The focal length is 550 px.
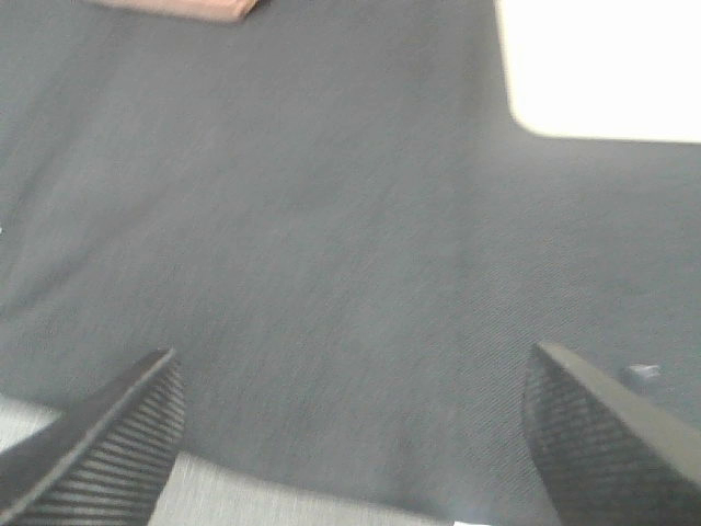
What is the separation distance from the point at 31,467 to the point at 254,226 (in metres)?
0.304

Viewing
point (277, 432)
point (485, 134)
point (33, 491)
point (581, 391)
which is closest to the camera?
point (33, 491)

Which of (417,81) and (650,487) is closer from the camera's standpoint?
(650,487)

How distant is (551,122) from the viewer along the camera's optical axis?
419mm

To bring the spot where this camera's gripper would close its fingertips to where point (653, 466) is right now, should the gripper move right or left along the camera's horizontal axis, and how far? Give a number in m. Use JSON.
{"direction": "right", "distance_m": 0.041}

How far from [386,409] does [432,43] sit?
0.990 ft

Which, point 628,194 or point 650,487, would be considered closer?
point 650,487

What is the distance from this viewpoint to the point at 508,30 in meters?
0.466

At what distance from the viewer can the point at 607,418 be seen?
87 millimetres

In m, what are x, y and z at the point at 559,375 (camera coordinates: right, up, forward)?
(0.039, -0.024, 0.103)

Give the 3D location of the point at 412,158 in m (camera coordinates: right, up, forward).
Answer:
(0.045, 0.063, 0.402)

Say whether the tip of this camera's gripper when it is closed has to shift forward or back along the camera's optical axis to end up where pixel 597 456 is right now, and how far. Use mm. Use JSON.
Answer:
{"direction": "back", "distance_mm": 30}

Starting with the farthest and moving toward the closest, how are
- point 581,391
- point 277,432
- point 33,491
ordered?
point 277,432
point 581,391
point 33,491

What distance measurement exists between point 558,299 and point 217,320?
0.215 meters

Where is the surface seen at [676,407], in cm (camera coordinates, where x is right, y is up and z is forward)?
(18.6, -9.3, 31.6)

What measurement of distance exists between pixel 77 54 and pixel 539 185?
1.231 ft

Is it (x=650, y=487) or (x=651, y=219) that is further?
(x=651, y=219)

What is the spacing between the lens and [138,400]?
0.096 meters

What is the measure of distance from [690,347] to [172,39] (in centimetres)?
43.8

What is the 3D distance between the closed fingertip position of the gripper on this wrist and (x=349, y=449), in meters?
0.203

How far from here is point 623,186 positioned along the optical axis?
391 millimetres

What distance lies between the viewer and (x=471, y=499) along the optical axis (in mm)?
292

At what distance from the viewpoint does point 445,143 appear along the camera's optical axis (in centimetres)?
40.9

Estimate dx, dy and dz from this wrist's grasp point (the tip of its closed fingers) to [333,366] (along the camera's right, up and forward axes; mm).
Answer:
(-10, -42, 208)

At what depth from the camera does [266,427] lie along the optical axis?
1.023 feet

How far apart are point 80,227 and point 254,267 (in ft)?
0.401

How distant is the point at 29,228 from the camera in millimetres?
370
